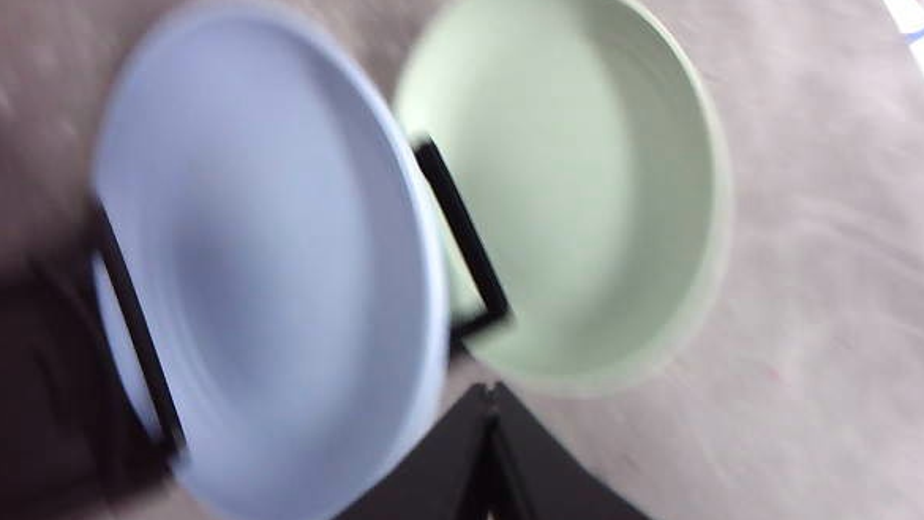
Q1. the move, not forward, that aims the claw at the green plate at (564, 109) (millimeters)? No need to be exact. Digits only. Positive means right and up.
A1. 38, 17

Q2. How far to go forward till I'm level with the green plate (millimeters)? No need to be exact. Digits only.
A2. 257

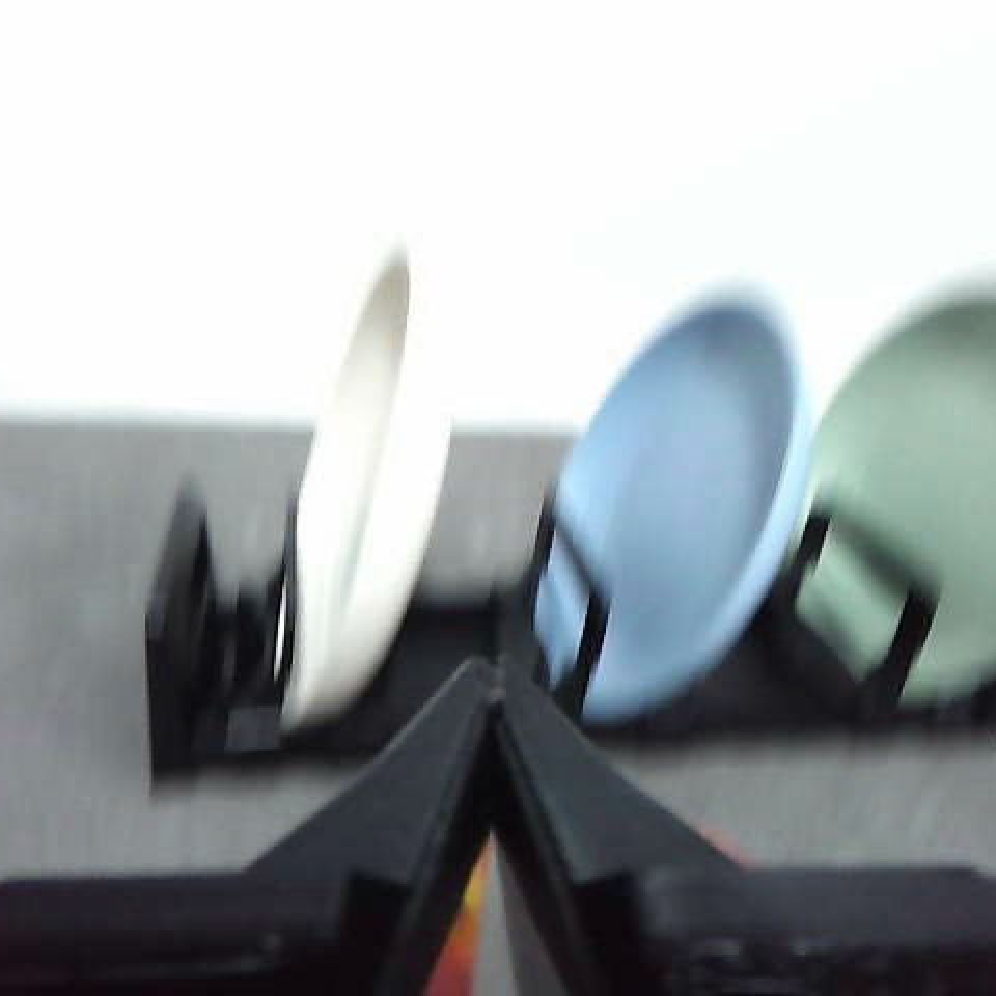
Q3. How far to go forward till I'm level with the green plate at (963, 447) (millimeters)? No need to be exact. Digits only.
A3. 360

